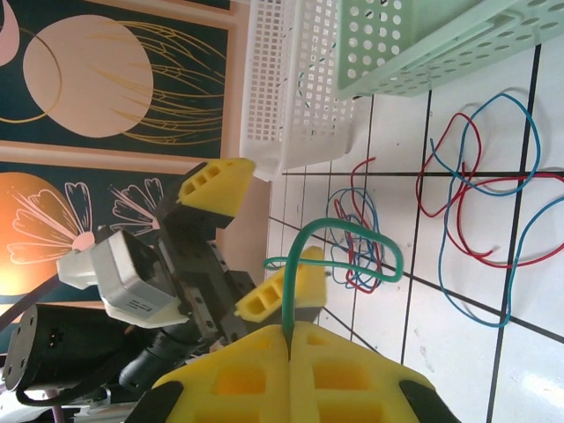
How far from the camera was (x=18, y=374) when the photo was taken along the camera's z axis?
0.225m

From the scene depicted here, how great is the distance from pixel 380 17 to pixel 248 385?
1.187 ft

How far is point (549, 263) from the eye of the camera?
0.217 m

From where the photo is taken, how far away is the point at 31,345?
0.222m

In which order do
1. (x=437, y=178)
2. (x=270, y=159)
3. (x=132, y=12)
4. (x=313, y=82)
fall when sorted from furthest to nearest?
(x=132, y=12) > (x=270, y=159) > (x=313, y=82) > (x=437, y=178)

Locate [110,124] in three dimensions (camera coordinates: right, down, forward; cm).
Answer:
(-38.0, -20.1, 76.8)

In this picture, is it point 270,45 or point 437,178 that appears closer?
point 437,178

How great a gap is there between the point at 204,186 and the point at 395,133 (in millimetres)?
220

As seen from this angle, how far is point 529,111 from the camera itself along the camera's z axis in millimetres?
233

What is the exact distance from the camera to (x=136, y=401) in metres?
0.302

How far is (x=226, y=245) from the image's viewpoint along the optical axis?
86.8 centimetres

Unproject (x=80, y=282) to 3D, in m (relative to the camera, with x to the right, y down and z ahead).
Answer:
(-0.122, 0.041, 0.210)

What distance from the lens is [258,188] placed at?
873 millimetres

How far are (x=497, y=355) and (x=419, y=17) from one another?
30.6 centimetres

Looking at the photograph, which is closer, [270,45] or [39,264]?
[270,45]

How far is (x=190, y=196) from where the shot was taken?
10.53 inches

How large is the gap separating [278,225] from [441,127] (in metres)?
0.477
